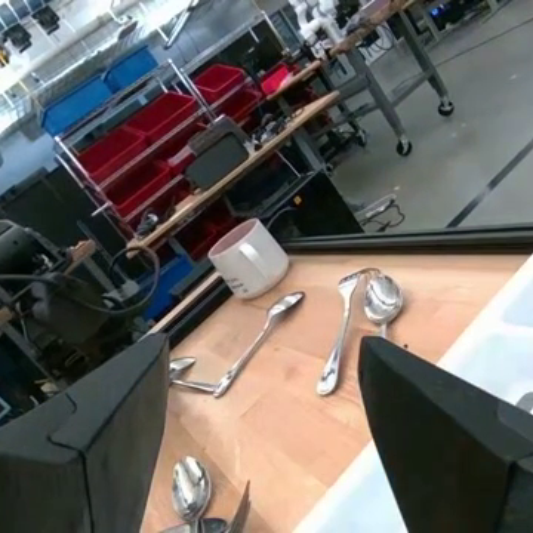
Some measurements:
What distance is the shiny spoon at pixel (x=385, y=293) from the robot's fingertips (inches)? Around 14.6 inches
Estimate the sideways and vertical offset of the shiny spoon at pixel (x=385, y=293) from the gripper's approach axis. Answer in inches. 5.6 inches to the right and 4.9 inches down
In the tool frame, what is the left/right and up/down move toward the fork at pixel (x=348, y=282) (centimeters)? 12.5 centimeters to the right and 13.8 centimeters down
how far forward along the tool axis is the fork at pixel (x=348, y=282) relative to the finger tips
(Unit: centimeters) Around 38.3 centimeters
